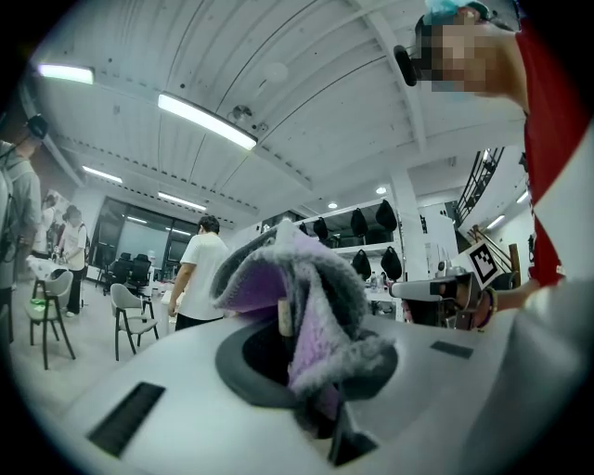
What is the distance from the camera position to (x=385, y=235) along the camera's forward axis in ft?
4.066

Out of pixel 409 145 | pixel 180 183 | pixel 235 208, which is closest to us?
pixel 409 145

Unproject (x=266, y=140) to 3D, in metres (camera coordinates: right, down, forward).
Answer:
(-0.474, -1.359, 1.734)

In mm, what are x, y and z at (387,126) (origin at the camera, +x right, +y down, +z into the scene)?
(1105, -1389, 1328)

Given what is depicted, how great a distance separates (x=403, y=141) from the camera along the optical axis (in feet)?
4.792

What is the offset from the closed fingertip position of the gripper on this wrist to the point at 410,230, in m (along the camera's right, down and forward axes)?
(1.185, -0.111, 1.171)

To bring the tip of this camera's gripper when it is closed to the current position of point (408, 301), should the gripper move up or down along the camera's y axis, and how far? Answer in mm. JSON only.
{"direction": "down", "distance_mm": 57}

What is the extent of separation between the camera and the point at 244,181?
8.809ft

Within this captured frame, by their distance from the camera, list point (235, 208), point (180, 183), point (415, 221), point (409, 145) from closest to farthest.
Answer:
1. point (415, 221)
2. point (409, 145)
3. point (180, 183)
4. point (235, 208)

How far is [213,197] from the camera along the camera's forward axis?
121.41 inches

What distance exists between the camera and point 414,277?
1.150 metres

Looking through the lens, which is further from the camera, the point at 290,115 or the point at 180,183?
the point at 180,183

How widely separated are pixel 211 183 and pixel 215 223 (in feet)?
7.058

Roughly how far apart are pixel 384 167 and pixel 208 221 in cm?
239.1

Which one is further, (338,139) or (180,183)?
(180,183)

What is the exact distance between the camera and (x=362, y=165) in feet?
6.581

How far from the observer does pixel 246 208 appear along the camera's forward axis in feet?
12.192

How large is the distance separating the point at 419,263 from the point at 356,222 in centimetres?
80.5

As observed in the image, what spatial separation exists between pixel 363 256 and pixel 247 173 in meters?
2.447

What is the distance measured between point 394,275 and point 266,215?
134.18 inches

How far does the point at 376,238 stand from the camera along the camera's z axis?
1.286m

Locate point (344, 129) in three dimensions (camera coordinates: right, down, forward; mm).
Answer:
(574, -1376, 1501)

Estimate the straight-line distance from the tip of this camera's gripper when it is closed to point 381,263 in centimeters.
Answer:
111.3

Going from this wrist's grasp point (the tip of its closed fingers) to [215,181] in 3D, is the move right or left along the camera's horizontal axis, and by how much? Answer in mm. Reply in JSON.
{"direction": "left", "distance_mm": 1833}

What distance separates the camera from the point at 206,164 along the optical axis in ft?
7.022

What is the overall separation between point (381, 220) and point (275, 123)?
168.2cm

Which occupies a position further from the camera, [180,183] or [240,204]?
[240,204]
